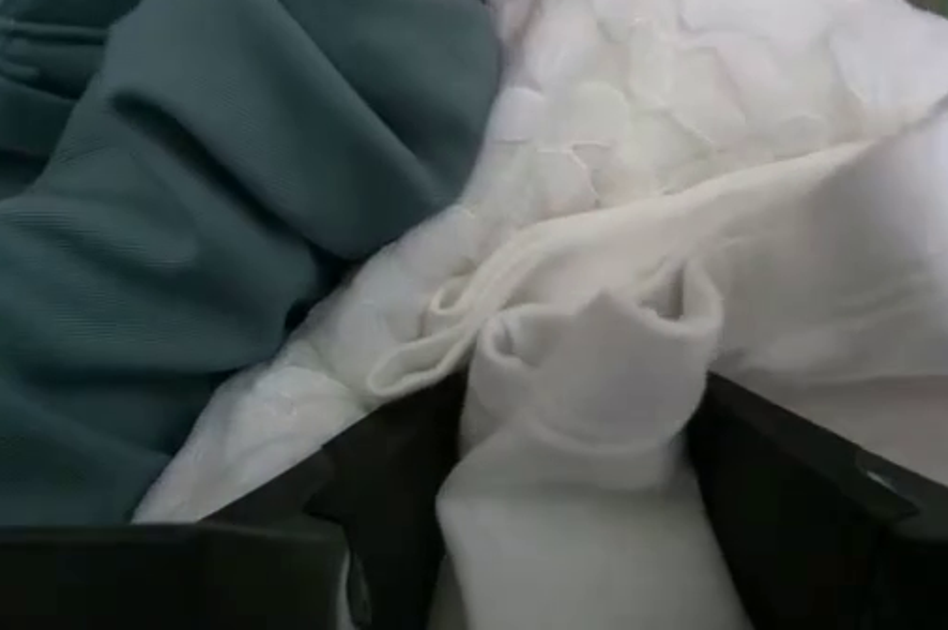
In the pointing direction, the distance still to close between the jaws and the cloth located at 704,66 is 3.5 centimetres.
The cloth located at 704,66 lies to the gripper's right.
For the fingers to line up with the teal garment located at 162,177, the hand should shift 6.4 centimetres left.
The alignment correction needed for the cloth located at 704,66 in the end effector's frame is 2.9 centimetres right and 5.8 centimetres up.
